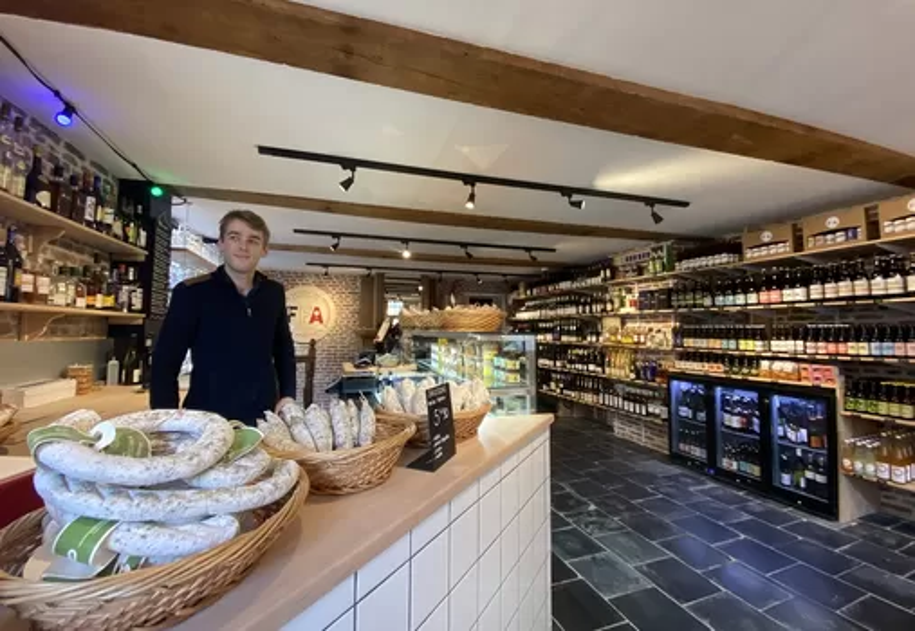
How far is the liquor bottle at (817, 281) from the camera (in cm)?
344.4
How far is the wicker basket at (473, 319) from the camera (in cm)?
267.8
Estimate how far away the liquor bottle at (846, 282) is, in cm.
322.4
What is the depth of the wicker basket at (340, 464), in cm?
92.0
